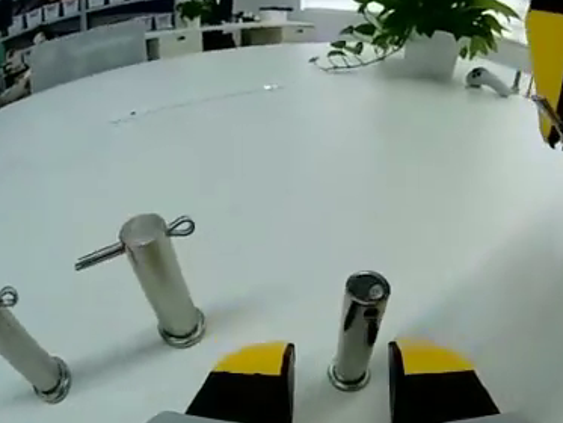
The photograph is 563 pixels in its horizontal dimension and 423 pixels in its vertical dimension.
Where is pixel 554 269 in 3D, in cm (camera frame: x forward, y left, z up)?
(16.2, -19.1, -4.4)

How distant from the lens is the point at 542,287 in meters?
0.15

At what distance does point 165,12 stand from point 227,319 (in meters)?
5.24

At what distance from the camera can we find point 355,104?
44.5 cm

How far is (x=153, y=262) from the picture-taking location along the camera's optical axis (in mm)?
113

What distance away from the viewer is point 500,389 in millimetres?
106

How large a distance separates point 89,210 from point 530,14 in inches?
12.00

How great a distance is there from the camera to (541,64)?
7.0 centimetres

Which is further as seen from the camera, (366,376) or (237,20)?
(237,20)

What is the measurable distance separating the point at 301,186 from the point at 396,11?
0.60 meters

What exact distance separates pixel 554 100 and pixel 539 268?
15.6 cm

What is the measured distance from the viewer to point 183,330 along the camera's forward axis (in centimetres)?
13.8

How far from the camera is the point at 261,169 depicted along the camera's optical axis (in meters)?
0.28

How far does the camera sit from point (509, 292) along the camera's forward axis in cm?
15.3

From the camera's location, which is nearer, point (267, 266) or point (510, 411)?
point (510, 411)

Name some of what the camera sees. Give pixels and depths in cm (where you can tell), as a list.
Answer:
- bare metal pin (359, 327): 9.5 cm
- end pin (15, 339)

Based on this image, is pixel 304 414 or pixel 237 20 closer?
pixel 304 414

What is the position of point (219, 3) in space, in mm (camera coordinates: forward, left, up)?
(2976, 793, 2279)
